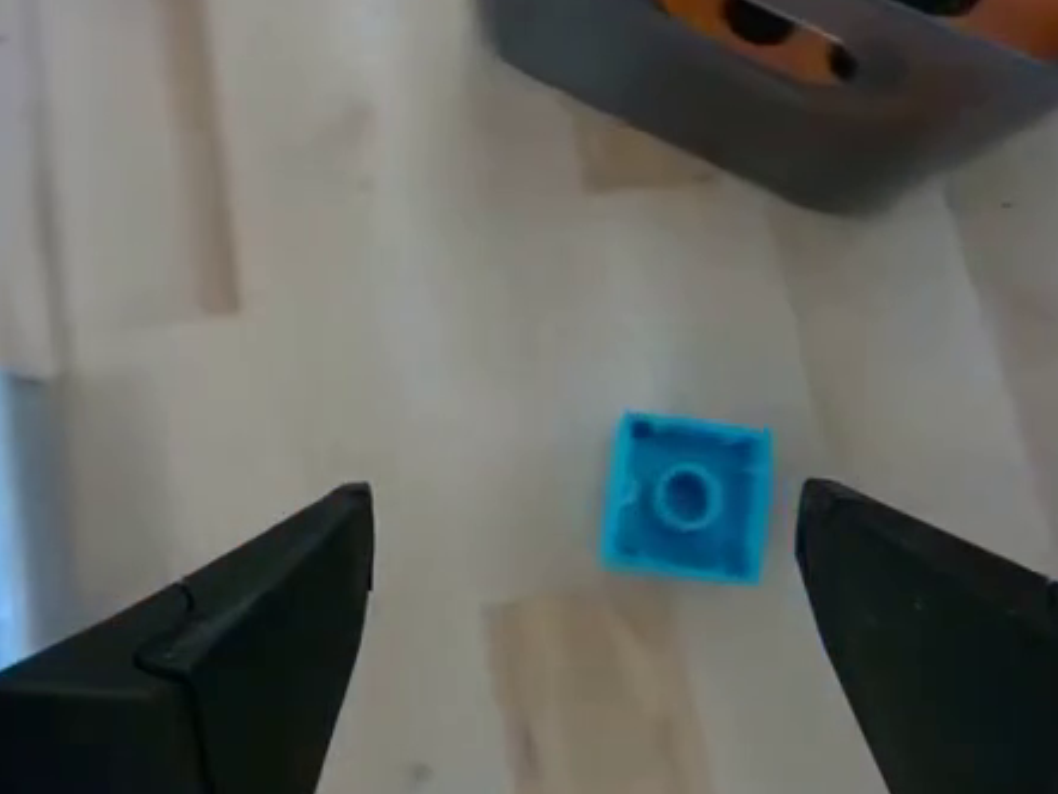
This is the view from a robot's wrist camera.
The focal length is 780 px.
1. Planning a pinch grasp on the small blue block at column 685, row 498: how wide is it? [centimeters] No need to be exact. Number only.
3
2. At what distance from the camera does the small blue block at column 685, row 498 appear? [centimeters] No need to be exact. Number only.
16
